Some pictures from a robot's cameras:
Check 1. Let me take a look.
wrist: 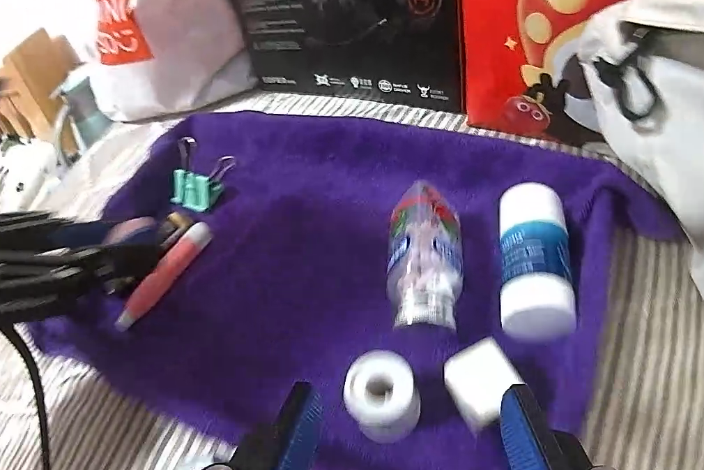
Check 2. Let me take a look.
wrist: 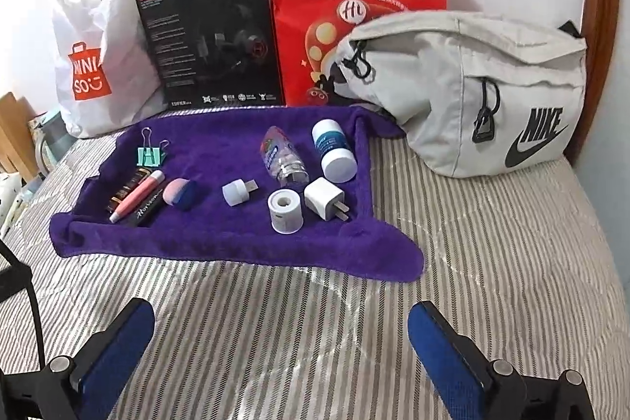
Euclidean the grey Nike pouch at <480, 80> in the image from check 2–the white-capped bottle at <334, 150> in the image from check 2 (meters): 0.168
